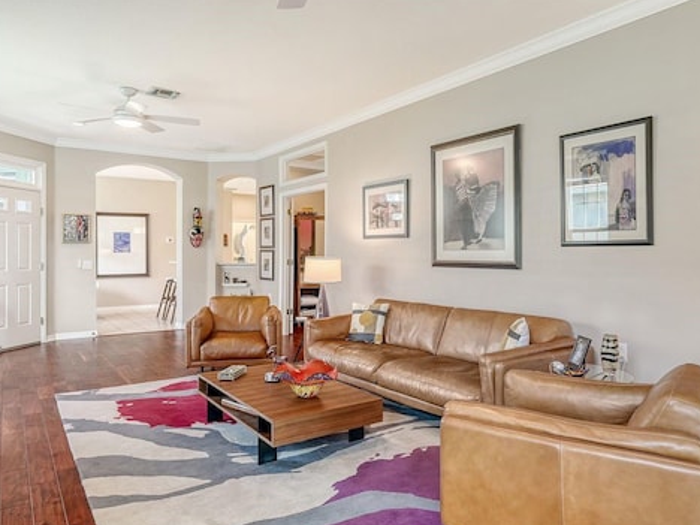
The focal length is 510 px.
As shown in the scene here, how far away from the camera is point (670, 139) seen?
313 cm

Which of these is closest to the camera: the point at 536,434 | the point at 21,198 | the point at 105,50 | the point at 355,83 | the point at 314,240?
the point at 536,434

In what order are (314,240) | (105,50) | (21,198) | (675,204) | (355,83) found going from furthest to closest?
1. (314,240)
2. (21,198)
3. (355,83)
4. (105,50)
5. (675,204)

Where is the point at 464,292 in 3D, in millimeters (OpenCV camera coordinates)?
(1052, 274, 4609)

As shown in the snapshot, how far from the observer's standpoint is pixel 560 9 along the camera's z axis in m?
3.35

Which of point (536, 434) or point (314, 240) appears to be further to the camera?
point (314, 240)

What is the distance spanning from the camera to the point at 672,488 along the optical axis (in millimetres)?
1571

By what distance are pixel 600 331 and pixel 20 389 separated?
5079 mm

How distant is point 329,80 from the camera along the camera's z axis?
4.77 meters

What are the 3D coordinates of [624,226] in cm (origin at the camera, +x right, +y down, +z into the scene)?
(186, -24, 336)

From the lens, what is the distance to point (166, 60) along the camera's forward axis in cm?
430

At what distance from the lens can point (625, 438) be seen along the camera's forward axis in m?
1.68

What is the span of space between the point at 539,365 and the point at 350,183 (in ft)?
11.7

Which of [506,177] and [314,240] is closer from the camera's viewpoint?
[506,177]

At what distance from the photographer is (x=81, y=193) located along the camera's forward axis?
7712 mm

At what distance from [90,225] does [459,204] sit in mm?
5809

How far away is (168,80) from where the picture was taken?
188 inches

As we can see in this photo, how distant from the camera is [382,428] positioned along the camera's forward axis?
3601 millimetres

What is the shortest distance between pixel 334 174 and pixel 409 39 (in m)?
2.74

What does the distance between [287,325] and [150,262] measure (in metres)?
4.98

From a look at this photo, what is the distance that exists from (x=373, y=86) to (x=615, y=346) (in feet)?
10.6

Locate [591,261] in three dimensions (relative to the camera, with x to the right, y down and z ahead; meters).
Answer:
(1.74, -0.01, 3.57)

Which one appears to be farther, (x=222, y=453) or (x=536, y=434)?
(x=222, y=453)
